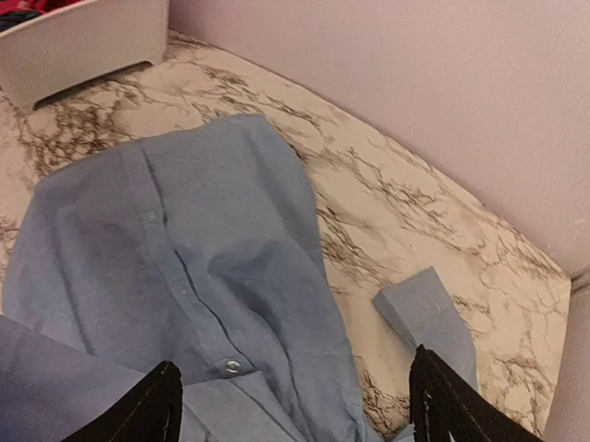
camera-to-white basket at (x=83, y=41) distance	369 mm.
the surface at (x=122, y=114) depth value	428 mm.
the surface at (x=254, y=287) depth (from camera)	291 mm.
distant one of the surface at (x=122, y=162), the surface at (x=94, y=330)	The surface at (x=122, y=162).
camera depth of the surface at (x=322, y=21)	418 mm.
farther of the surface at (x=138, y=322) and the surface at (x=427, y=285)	The surface at (x=427, y=285).
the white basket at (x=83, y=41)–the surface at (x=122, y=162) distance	224 mm.
